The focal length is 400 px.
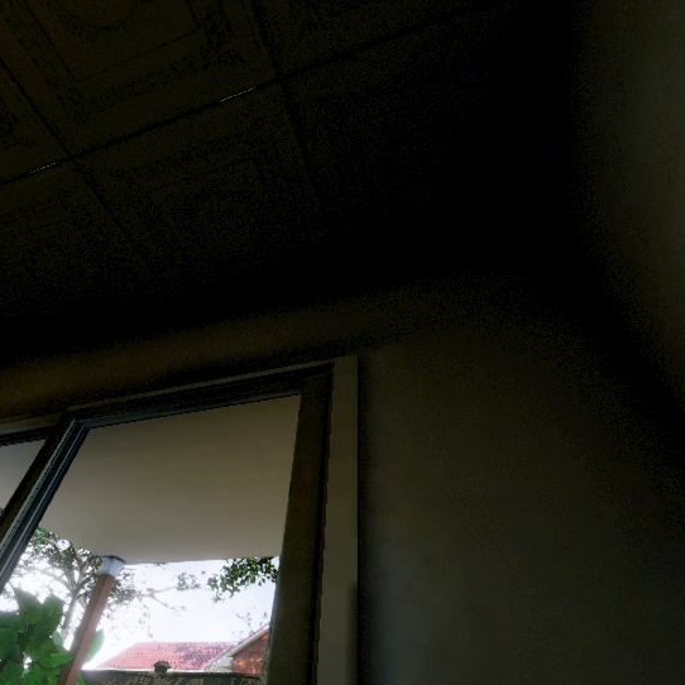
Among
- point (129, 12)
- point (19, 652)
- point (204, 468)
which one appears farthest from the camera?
point (19, 652)

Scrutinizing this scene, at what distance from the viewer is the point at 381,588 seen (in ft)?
3.40

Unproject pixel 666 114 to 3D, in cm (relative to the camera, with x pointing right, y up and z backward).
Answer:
(75, 52, -100)

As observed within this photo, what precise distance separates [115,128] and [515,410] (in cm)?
192

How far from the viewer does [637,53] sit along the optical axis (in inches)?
42.4

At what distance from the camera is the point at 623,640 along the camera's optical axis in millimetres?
844

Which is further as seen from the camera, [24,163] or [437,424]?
[24,163]

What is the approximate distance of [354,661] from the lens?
2.98 feet

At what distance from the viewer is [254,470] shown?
121 inches

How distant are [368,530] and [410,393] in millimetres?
510

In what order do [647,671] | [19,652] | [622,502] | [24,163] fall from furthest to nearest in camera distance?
[19,652] → [24,163] → [622,502] → [647,671]

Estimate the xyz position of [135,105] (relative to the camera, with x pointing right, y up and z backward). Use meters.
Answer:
(-0.84, 0.95, -1.67)

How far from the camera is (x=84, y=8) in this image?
57.7 inches

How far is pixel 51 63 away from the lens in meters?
1.57

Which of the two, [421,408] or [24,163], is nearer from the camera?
[421,408]

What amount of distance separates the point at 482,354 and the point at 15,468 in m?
3.72

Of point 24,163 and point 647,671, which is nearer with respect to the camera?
point 647,671

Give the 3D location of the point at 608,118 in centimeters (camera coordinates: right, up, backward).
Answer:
(78, 65, -126)

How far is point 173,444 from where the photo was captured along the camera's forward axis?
2830 mm

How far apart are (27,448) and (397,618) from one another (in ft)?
10.5

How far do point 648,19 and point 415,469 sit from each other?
1267 millimetres

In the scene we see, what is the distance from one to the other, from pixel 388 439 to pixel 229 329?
1.12 m

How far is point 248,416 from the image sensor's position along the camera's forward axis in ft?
8.44
